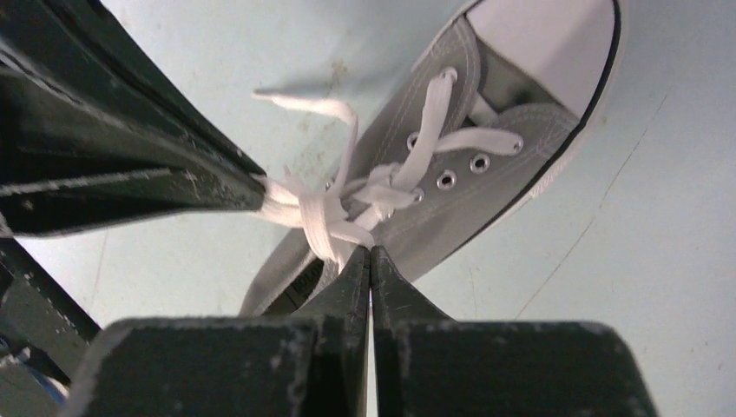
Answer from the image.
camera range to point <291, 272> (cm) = 18.7
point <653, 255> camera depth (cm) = 19.3
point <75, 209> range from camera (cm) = 12.4
